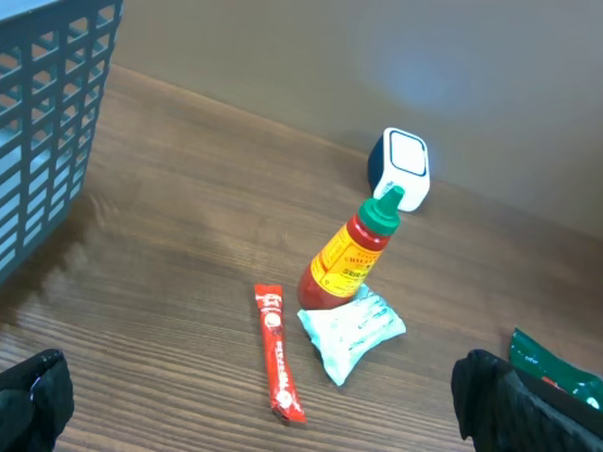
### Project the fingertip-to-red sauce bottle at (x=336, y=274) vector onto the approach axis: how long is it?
Around 30.1 cm.

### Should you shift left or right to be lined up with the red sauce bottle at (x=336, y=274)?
Right.

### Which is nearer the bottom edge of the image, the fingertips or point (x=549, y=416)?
Point (x=549, y=416).

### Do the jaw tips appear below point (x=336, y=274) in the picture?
Yes.

